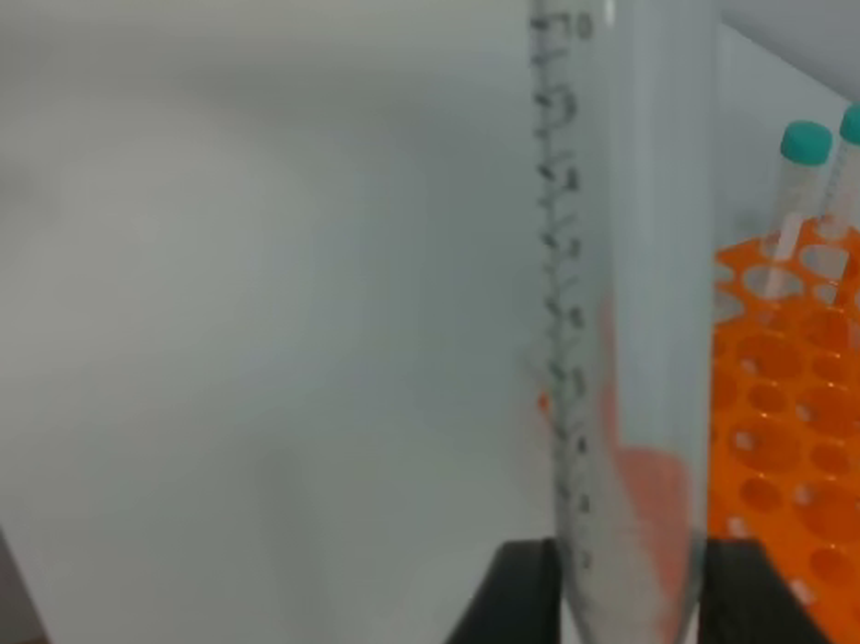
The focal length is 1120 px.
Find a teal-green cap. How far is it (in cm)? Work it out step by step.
Pixel: (807, 140)
Endpoints: (785, 136), (829, 150)
Size in the image = √((829 − 785)² + (150 − 136)²) = 46 px
True size ≈ 1.9 cm
Distance from the camera = focal length × true size ÷ size in the image = 1120 × 1.9 ÷ 46 = 46.3 cm
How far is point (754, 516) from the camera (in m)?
0.38
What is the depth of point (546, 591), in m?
0.10
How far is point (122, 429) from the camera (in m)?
0.44
